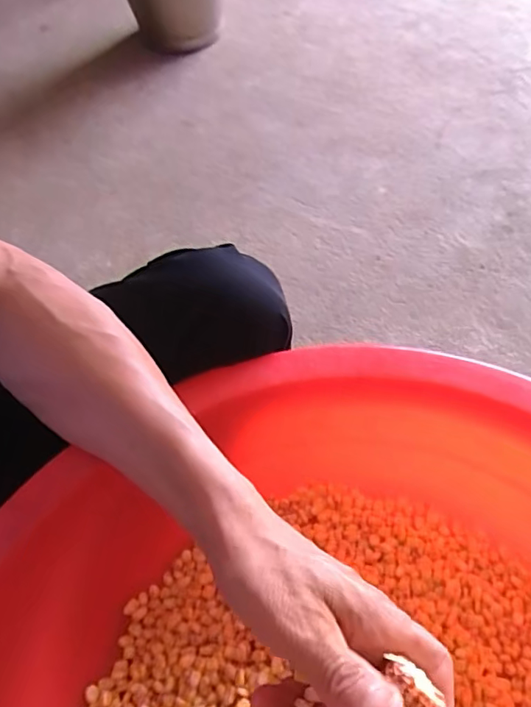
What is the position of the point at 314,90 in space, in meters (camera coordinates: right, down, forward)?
(0.120, -0.608, 1.296)

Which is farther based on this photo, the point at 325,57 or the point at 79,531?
the point at 325,57

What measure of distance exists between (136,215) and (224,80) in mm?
424

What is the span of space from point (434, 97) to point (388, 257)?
1.738ft

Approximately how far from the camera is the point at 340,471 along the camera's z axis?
0.44 m

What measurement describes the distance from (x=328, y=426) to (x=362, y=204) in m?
0.81

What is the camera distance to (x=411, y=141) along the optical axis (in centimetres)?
119.2

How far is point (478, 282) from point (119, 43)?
1.09 metres

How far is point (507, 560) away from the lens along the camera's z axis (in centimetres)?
39.7

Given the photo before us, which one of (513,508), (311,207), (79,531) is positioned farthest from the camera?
(311,207)

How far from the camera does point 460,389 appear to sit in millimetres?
356

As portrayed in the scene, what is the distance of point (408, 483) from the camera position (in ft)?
1.42

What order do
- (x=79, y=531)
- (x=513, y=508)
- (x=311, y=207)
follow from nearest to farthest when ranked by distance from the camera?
(x=79, y=531), (x=513, y=508), (x=311, y=207)

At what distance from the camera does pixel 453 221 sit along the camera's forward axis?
106.9 cm

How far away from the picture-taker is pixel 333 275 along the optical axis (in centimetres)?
101.2

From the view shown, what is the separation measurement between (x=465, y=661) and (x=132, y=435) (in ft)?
0.94

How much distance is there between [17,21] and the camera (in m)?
1.57

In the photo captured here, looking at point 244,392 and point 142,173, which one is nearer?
point 244,392

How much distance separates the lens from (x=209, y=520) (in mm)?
259

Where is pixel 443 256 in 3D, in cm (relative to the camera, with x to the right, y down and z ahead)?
(34.9, -18.3, 102.1)

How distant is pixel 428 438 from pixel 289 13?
56.00 inches

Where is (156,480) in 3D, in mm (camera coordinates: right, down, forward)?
(-60, 73, 288)

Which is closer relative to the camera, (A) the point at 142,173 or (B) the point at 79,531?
(B) the point at 79,531
